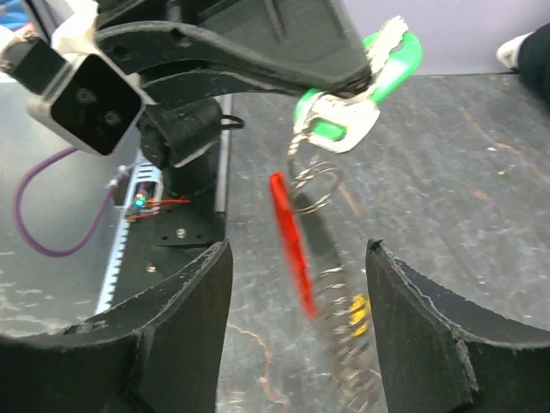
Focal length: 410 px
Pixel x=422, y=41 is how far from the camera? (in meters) Around 0.727 m
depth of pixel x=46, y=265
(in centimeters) Around 48.5 cm
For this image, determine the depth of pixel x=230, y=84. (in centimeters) Around 18.4 cm
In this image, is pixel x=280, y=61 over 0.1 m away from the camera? Yes
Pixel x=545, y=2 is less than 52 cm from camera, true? No
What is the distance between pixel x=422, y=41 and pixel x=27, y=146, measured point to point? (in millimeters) Around 672 mm
